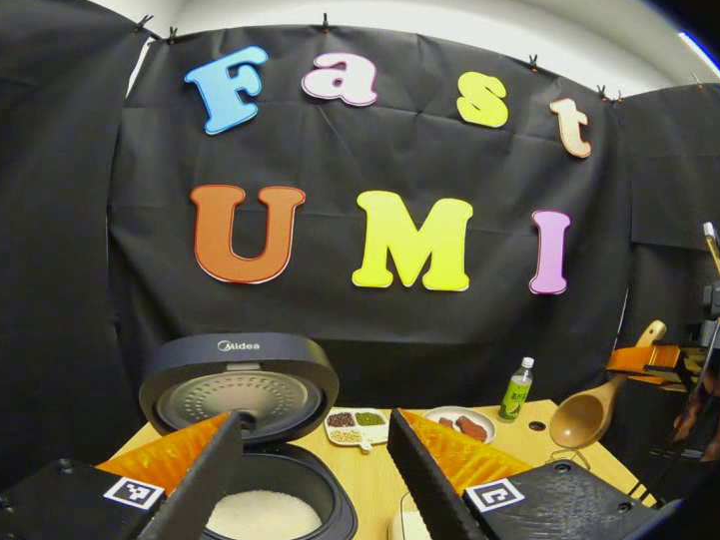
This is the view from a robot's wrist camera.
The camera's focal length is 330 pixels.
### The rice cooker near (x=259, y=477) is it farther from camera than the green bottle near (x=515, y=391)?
no

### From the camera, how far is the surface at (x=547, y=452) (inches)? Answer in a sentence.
The surface at (x=547, y=452) has a depth from the camera of 19.7 in.

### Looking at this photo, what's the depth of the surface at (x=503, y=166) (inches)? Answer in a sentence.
The distance from the camera to the surface at (x=503, y=166) is 32.8 in.

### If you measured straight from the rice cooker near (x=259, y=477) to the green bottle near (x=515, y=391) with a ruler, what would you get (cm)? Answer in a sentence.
A string stretched from the rice cooker near (x=259, y=477) to the green bottle near (x=515, y=391) would measure 61.0 cm.

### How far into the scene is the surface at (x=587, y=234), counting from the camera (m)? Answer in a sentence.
From where the picture was taken, the surface at (x=587, y=234) is about 0.824 m away.

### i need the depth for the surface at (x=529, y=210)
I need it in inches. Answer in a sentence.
Looking through the camera, the surface at (x=529, y=210) is about 32.6 in away.

